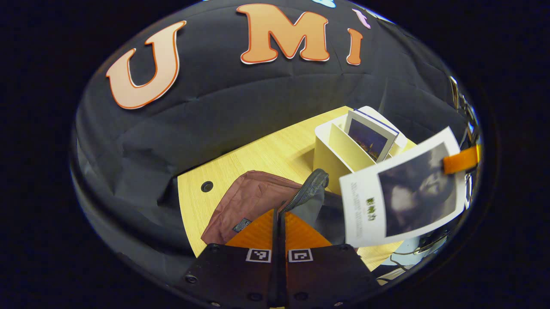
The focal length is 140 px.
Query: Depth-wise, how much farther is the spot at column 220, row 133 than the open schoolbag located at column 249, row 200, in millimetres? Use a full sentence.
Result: Measured from the camera, the spot at column 220, row 133 sits behind the open schoolbag located at column 249, row 200 by 147 mm.
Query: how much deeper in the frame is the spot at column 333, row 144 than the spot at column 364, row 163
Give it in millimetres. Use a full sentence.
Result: The extra depth of the spot at column 333, row 144 over the spot at column 364, row 163 is 96 mm.
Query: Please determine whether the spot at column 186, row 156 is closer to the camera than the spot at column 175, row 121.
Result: No.
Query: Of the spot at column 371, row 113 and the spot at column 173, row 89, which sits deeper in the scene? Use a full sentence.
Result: Comparing the spot at column 371, row 113 with the spot at column 173, row 89, the object at greater depth is the spot at column 371, row 113.
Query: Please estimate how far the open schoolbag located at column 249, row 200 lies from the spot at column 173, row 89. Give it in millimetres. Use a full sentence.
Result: The open schoolbag located at column 249, row 200 and the spot at column 173, row 89 sit about 411 mm from each other.
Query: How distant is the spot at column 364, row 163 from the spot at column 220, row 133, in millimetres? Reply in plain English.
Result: Straight-line distance, the spot at column 220, row 133 to the spot at column 364, row 163: 504 mm.
